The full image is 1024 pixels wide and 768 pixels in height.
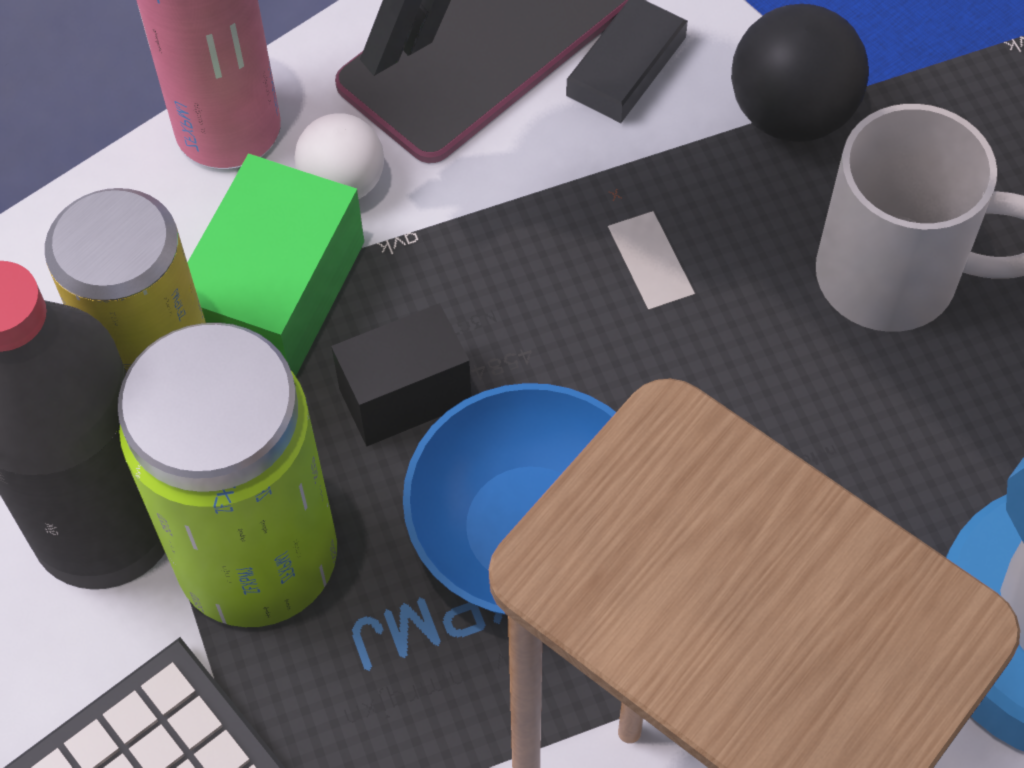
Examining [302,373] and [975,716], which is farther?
[302,373]

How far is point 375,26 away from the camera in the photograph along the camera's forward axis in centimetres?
76.5

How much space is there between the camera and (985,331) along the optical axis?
864 millimetres

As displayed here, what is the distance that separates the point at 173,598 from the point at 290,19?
0.700 meters

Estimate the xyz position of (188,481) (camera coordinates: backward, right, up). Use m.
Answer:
(-0.672, -0.117, -0.035)

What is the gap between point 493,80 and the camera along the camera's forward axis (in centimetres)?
92.8

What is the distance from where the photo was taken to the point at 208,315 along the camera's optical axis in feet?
2.710

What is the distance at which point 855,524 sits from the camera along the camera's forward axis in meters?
0.502

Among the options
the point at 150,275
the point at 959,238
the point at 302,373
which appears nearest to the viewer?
the point at 150,275

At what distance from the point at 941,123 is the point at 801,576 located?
386 mm

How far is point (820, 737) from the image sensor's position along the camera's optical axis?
1.552 feet

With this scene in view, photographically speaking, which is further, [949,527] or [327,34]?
[327,34]

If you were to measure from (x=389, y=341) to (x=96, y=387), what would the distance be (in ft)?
0.531

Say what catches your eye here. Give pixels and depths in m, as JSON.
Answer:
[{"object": "ball", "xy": [800, 72], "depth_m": 0.864}]

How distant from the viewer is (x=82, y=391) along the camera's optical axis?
2.256 feet

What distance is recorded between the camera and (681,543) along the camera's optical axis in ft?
1.638

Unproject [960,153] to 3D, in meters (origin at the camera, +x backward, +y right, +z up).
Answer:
(-0.830, 0.201, 0.103)

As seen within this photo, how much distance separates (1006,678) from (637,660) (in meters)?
0.314
